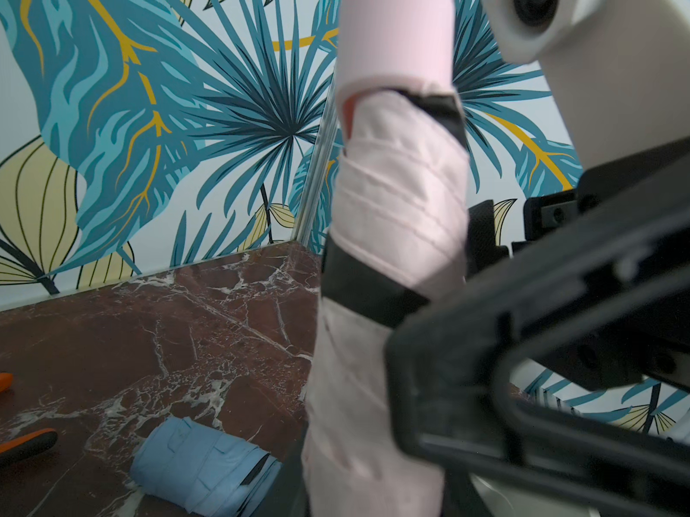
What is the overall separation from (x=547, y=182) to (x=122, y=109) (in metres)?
0.731

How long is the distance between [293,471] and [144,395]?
388 millimetres

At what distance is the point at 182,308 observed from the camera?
1.655 feet

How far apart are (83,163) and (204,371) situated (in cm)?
31.8

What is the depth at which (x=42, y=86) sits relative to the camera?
37.1 centimetres

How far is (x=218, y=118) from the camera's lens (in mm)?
557

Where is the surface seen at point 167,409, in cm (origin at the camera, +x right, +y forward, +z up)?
(-20.7, 36.2, -16.7)

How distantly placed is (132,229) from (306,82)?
0.460 metres

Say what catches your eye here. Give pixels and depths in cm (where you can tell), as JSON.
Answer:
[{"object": "blue folded umbrella", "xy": [206, 465], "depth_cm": 28.9}, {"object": "pink umbrella", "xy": [399, 215]}]

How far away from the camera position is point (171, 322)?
472 mm

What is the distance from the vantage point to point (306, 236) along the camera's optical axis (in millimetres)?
899

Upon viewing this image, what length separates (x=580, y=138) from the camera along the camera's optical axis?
0.088m

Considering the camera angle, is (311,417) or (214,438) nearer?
(311,417)

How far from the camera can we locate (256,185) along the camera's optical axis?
0.699m

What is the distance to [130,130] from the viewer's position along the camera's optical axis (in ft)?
1.503

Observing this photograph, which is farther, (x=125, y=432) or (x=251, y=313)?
(x=251, y=313)

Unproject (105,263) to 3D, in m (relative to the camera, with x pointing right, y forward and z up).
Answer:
(-0.391, 0.512, -0.007)

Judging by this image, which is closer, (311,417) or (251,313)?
(311,417)
